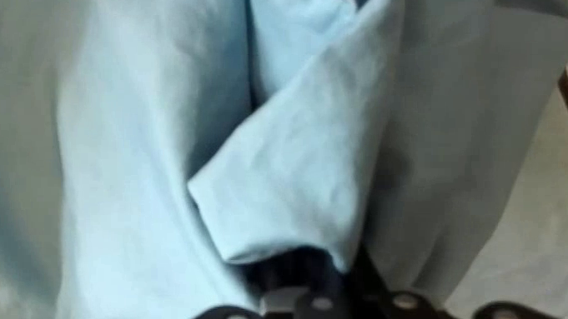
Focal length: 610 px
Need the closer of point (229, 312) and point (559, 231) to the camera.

Looks like point (229, 312).

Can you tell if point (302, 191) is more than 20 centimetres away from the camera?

no

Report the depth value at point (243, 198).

Looks like 14.6 centimetres.

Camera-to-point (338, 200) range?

The depth is 14.1 centimetres.

